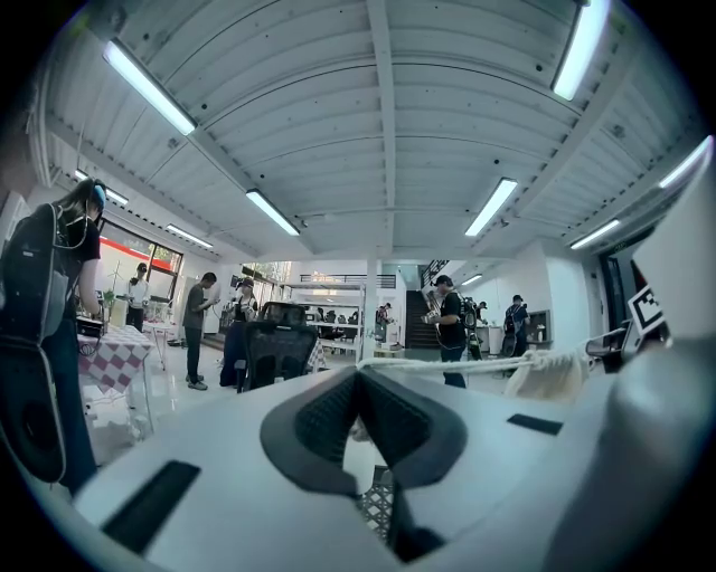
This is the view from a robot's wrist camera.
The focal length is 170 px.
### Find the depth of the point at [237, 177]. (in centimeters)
Roughly 171.4 cm

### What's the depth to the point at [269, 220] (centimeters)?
Roughly 300.9 cm

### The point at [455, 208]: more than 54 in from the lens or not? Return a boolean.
True

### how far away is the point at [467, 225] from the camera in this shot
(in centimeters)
Roughly 269.8 cm

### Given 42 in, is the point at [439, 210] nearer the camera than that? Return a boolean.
False

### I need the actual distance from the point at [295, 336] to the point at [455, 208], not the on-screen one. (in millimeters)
Roughly 2843 mm

